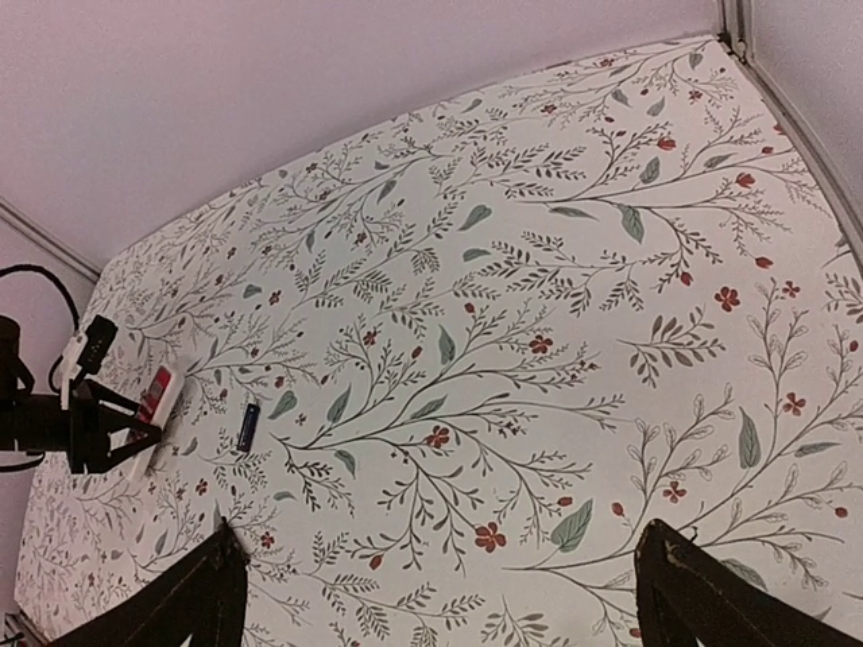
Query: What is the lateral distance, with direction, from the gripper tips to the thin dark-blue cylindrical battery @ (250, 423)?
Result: 15.9 centimeters to the left
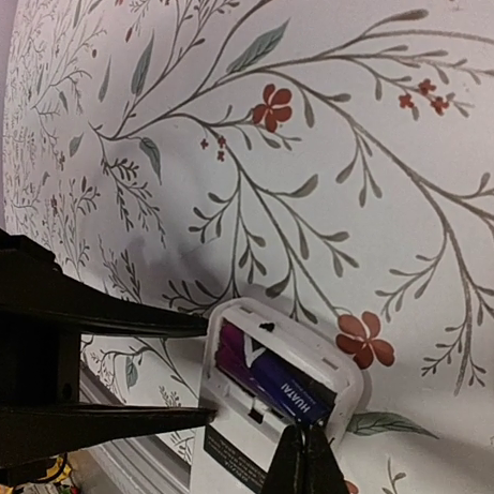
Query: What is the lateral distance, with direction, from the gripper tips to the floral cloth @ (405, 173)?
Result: 2.5 centimeters to the right
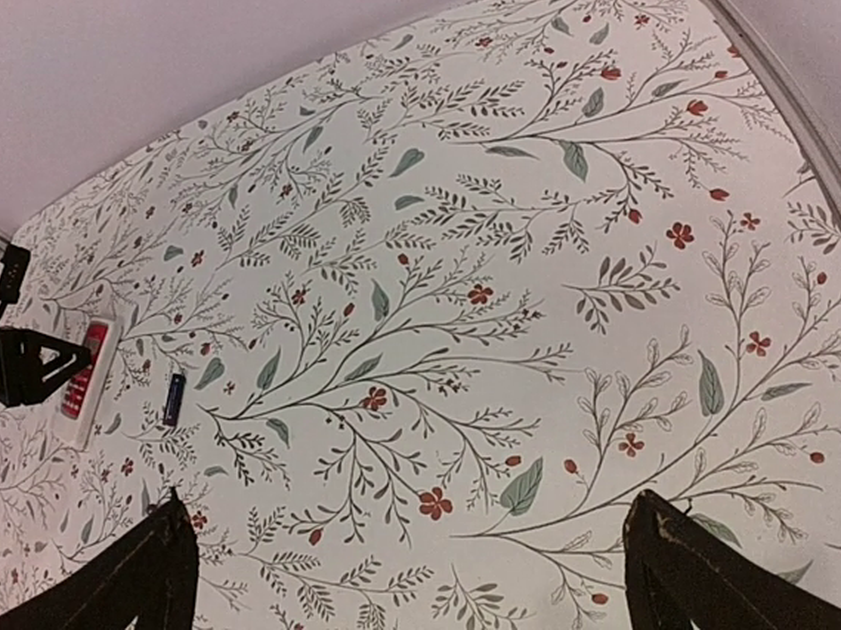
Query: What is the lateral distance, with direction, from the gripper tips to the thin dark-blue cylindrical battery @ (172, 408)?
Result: 18.3 centimeters to the left
